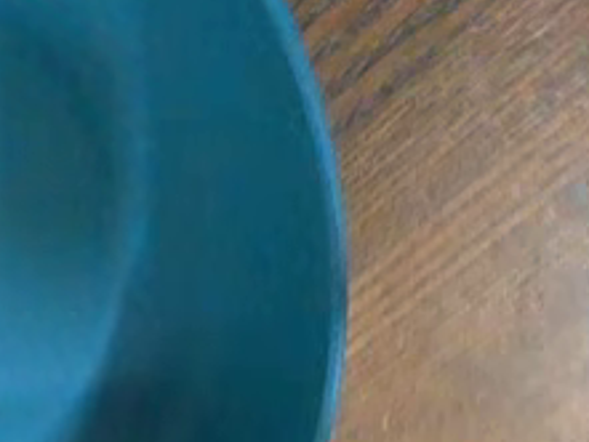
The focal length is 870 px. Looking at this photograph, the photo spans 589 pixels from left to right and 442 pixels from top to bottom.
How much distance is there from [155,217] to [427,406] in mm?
66

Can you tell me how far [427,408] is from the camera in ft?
0.581

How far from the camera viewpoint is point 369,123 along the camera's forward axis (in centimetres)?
16.7

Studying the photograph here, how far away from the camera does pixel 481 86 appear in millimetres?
165

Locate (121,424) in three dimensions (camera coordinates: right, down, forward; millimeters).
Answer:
(-36, 42, 175)

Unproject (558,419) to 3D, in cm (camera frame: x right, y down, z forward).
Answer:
(5.1, 3.9, 17.6)

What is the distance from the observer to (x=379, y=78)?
165 mm

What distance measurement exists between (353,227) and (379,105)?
0.024m

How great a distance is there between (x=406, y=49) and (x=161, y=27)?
4.5cm

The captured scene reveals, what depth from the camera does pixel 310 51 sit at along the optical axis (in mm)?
165

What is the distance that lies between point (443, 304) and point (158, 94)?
0.223 ft

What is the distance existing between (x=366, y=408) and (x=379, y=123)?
0.187 feet

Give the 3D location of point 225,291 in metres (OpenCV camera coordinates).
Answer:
(-0.013, 0.013, 0.160)

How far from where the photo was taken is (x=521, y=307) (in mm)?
173

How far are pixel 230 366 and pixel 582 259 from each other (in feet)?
0.223

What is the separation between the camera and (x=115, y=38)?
0.533 ft

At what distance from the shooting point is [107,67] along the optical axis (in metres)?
0.165

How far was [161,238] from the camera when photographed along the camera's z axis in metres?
0.169
